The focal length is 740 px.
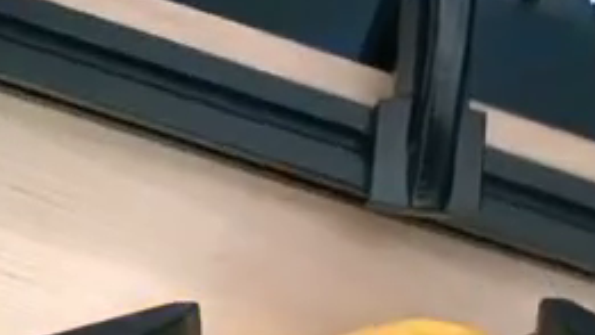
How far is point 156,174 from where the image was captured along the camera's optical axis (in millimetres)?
188

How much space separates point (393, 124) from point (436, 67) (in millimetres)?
16

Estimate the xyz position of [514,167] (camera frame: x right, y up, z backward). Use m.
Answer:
(0.051, 0.000, -0.174)

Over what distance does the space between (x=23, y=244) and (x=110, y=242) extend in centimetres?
2.0

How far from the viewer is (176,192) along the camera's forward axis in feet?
0.615

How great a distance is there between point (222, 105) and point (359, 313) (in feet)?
0.202

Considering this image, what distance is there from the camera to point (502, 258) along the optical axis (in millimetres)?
190

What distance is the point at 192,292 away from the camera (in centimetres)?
18.0

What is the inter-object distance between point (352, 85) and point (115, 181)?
0.064 metres

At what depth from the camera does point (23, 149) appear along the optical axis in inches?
7.15

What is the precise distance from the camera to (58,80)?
0.171m

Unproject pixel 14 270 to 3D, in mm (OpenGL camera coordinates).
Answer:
(-68, -25, -176)

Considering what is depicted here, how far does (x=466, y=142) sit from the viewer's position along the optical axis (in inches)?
6.50

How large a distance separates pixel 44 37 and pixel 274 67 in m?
0.055

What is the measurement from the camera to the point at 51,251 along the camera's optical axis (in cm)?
17.9

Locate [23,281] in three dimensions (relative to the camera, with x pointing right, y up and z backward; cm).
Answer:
(-6.6, -2.8, -17.6)

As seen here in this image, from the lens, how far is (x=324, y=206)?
0.190 meters

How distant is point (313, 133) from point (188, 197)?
37 mm
